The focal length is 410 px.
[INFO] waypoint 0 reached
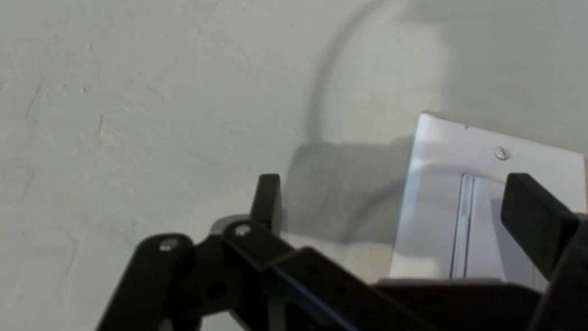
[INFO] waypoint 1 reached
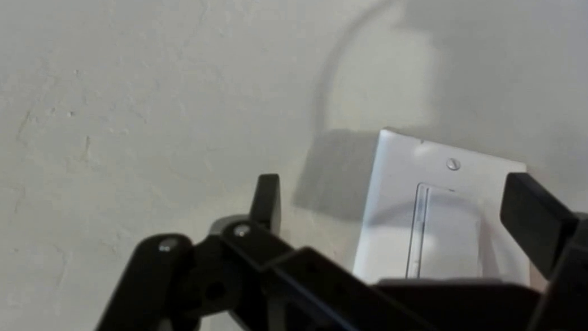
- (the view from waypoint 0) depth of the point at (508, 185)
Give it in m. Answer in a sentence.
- The point at (508, 185) sits 0.154m from the camera.
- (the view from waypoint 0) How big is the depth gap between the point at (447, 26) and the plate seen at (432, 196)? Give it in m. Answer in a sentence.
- From the camera, the point at (447, 26) is more distant than the plate seen at (432, 196) by 0.052m.
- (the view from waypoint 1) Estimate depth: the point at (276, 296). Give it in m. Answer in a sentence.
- The camera is separated from the point at (276, 296) by 0.095m.
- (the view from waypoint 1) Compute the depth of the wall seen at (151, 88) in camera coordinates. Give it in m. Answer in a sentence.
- The scene depth at the wall seen at (151, 88) is 0.238m.
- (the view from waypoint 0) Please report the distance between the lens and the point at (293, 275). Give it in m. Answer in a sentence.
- Measured from the camera, the point at (293, 275) is 0.090m away.
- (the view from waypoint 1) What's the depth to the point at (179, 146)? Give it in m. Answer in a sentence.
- The distance from the camera to the point at (179, 146) is 0.221m.
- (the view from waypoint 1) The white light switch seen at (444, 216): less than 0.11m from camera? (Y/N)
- N.
